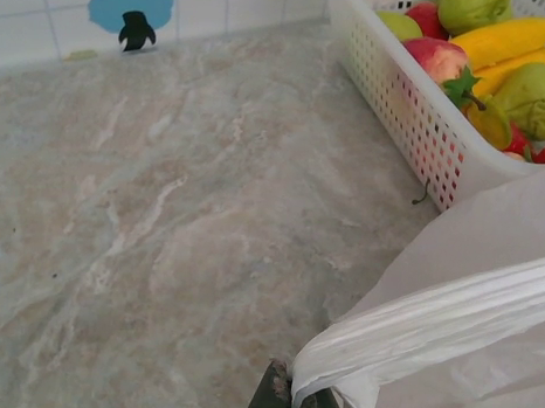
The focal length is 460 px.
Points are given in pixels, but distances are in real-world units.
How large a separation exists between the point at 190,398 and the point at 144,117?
0.26 m

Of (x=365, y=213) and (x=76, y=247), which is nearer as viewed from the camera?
(x=76, y=247)

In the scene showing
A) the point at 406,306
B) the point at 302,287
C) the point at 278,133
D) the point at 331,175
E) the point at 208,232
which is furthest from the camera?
the point at 278,133

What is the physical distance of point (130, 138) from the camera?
40.3 centimetres

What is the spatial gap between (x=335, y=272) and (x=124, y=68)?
1.015 feet

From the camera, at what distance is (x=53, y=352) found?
269 mm

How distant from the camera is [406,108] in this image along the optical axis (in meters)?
0.36

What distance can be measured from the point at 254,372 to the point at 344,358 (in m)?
0.19

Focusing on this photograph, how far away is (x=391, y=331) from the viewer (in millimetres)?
94

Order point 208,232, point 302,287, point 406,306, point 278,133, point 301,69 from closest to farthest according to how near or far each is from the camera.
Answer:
point 406,306 → point 302,287 → point 208,232 → point 278,133 → point 301,69

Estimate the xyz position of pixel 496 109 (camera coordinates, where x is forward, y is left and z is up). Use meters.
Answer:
(0.329, -0.162, 0.068)

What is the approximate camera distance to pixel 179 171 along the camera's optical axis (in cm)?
38.0

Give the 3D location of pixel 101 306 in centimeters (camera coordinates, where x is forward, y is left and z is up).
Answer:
(29.1, 10.9, -6.6)

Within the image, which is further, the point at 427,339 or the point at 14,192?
the point at 14,192

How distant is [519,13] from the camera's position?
1.670 feet

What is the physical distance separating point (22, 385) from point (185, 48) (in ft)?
1.23

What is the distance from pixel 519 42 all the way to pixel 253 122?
261 mm

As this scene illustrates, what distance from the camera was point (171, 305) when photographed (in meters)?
0.30

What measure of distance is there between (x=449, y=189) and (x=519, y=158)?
2.62 inches

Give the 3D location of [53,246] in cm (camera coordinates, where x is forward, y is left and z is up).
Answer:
(32.0, 15.2, -2.9)

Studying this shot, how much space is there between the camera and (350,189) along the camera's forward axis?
0.38 metres

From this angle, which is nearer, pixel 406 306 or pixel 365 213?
pixel 406 306

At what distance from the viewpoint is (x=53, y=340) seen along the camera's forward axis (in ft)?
0.90
